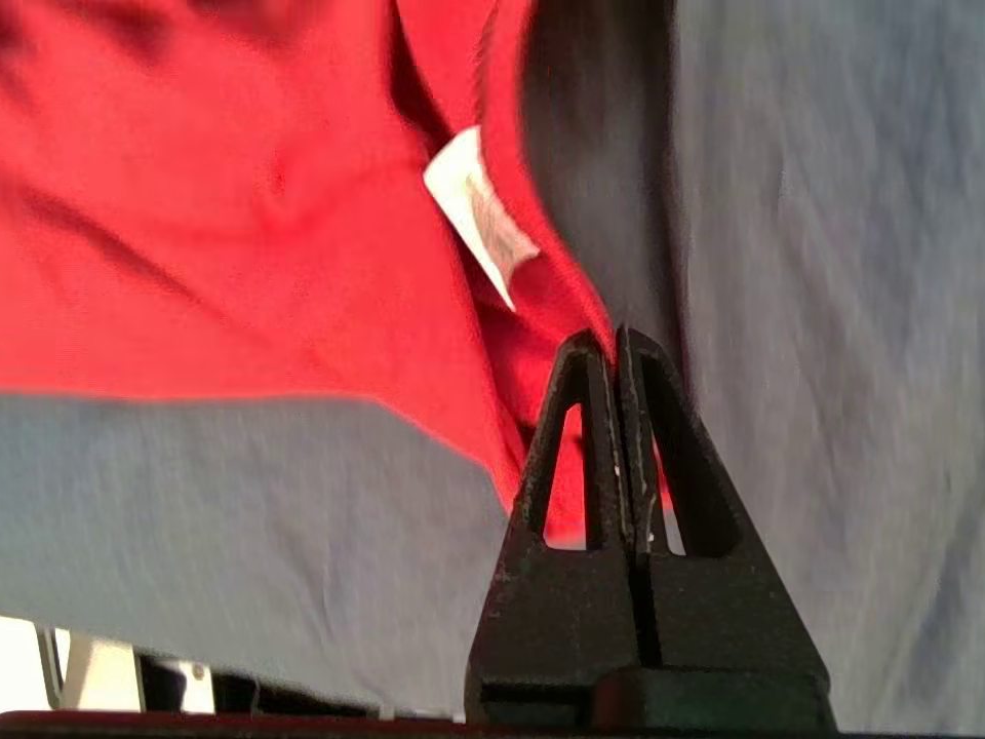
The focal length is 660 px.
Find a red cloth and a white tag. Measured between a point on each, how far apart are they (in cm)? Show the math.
Red cloth: at (175, 239), depth ≈ 15.5 cm
White tag: at (459, 186), depth ≈ 13.6 cm
Gap across the image ≈ 7.0 cm
Depth gap = 15.5 - 13.6 = 1.9 cm
Distance = sqrt(gap across the image^2 + depth gap^2) = sqrt(7.0^2 + 1.9^2) = 7.3 cm
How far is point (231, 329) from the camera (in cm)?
15.9
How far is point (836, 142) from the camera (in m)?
0.144
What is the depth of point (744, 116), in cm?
14.6
